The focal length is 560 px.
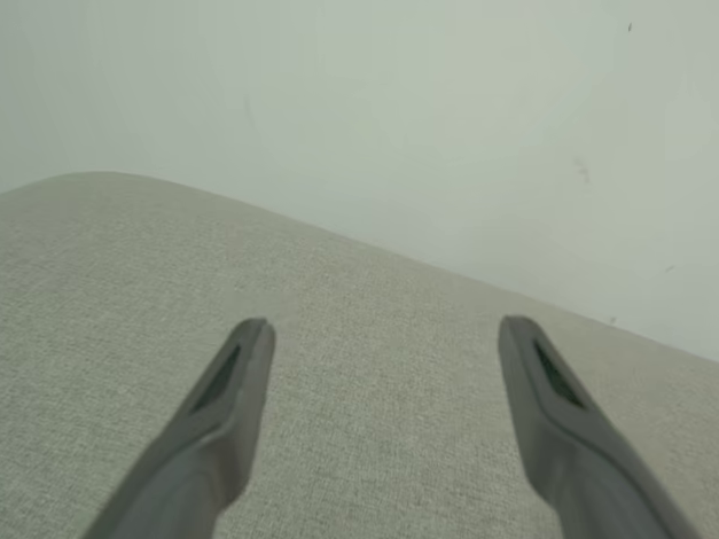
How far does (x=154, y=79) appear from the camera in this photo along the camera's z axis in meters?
0.701

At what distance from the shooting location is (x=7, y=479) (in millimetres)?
204

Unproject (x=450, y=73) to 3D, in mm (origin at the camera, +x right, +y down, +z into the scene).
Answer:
(105, -227, 644)

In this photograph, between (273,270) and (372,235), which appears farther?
(372,235)

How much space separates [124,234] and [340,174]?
0.377 meters

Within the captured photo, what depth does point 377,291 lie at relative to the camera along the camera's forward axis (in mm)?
390

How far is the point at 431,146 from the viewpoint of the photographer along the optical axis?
0.684 m

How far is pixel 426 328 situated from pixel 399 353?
0.133ft

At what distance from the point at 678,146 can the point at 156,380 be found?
0.633m

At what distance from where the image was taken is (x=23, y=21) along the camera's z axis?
0.692 m

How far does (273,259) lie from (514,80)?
39.8cm

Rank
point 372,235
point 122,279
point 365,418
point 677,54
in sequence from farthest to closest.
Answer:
point 372,235 → point 677,54 → point 122,279 → point 365,418

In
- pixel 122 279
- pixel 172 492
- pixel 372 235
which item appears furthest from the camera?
pixel 372 235

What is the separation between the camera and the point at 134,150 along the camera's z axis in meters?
0.749

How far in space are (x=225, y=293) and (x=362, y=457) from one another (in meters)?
0.140

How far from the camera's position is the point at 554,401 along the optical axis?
0.080m

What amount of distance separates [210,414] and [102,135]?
76.7 centimetres

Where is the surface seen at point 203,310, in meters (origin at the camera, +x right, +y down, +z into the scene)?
(-0.089, 0.024, 0.322)

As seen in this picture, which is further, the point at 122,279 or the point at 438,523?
the point at 122,279

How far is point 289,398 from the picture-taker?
275 mm

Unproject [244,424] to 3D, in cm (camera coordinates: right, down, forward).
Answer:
(-1.7, 2.3, 8.3)

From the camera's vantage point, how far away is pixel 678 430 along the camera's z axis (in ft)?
1.103

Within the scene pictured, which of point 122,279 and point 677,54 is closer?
point 122,279
